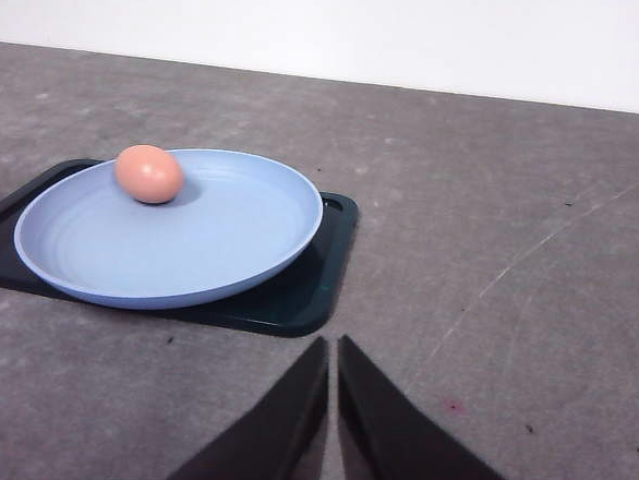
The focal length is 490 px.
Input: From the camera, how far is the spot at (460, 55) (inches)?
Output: 26.1 in
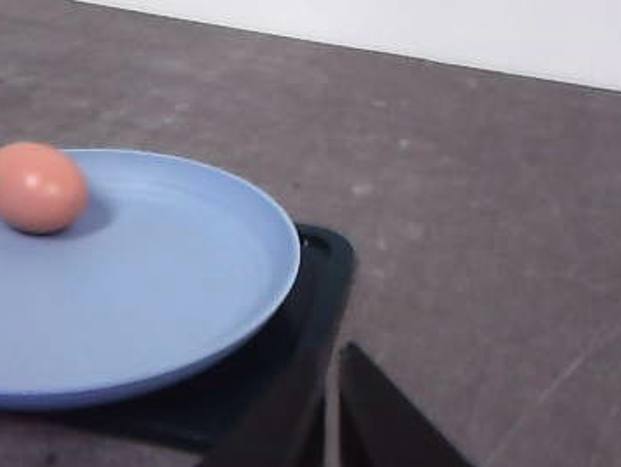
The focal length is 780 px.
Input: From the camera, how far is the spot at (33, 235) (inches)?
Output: 15.7 in
